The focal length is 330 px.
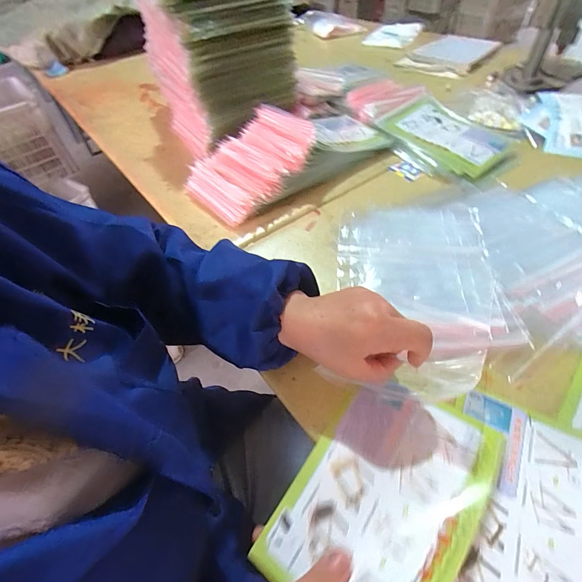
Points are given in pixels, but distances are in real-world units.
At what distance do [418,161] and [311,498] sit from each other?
22.54 inches

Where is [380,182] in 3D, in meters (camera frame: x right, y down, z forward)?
(0.165, -0.200, 0.597)

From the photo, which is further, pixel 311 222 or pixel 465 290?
pixel 311 222

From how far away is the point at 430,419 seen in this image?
0.317 m

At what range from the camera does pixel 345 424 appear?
1.065ft

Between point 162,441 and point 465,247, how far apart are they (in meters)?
0.445

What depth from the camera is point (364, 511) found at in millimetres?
281

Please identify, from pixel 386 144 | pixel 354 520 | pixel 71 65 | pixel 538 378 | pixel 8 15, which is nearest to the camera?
pixel 354 520

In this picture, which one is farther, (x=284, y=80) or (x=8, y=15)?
(x=8, y=15)

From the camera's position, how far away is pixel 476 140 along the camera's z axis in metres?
0.624

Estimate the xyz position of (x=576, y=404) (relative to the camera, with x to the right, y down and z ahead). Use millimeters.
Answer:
(287, 114, 328)

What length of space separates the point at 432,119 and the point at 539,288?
17.03 inches

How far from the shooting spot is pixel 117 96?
934mm

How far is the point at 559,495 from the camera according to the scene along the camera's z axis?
28.1cm

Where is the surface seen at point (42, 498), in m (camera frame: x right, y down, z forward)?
(-0.138, 0.116, 0.181)

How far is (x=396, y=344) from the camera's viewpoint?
0.911ft

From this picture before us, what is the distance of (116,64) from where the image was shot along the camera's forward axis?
1087mm

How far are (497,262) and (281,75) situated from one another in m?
0.538

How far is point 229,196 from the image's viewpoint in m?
0.540

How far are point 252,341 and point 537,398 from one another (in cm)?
29.6

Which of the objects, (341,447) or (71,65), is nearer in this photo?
(341,447)

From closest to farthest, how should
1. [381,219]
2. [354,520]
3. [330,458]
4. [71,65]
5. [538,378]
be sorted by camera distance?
1. [354,520]
2. [330,458]
3. [538,378]
4. [381,219]
5. [71,65]

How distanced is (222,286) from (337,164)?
38.3cm
